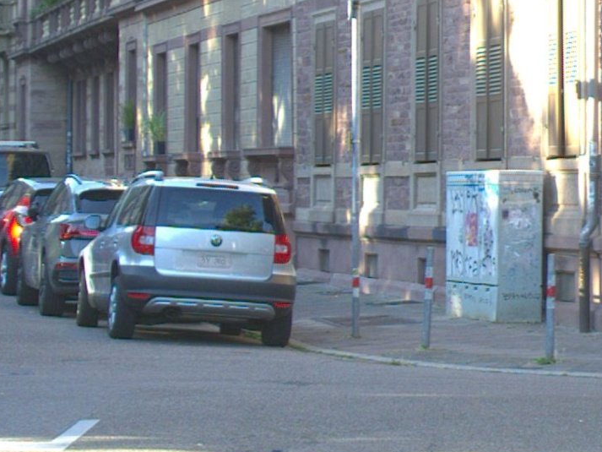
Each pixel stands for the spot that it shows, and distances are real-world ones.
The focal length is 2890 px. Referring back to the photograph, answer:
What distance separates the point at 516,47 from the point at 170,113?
76.9ft

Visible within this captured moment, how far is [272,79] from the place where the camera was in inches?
1825

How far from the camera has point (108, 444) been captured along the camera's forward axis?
53.1ft

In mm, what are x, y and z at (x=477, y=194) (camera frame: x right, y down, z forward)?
(1955, -344, 32088)

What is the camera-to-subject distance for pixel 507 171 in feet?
109

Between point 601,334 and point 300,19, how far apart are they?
15.6 metres

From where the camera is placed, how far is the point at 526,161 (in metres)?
32.3

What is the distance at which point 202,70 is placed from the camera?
5262cm

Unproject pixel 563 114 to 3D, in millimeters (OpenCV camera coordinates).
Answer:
(2836, -1196, 31143)

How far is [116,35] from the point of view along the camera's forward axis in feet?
209

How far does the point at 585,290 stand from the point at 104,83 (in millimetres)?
45509

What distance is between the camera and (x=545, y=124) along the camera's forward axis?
3185cm

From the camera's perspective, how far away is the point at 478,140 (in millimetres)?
34513

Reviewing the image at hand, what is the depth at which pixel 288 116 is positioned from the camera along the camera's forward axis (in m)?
45.4

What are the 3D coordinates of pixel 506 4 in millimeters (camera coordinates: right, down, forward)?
(2366, -2537, 33309)
